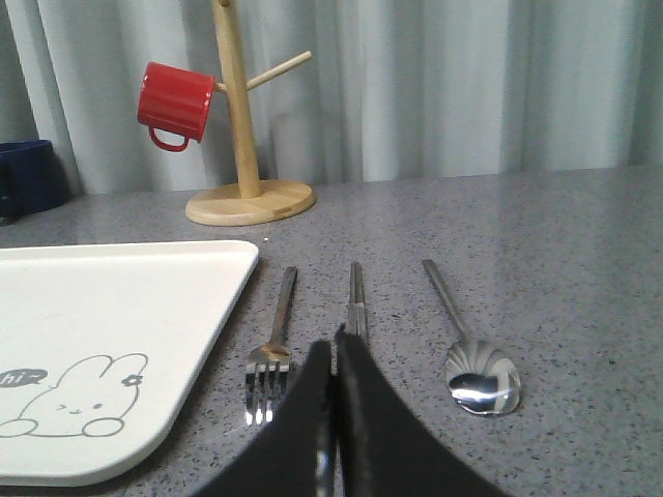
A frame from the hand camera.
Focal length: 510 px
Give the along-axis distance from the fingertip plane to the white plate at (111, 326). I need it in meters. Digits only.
0.209

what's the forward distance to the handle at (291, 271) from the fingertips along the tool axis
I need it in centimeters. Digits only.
28.2

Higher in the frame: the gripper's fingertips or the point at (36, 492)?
the gripper's fingertips

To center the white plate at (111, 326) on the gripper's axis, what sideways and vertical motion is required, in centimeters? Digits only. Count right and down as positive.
[-15.3, 11.0]

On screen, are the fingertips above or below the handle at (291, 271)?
below

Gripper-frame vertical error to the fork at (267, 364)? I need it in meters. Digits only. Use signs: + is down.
0.089

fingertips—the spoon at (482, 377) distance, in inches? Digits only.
6.6

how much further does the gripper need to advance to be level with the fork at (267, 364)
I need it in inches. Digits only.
5.2

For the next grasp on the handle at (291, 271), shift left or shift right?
left

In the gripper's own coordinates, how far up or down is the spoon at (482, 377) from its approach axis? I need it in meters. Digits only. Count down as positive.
0.088

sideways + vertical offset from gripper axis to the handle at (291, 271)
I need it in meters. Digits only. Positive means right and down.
[-0.035, 0.102]

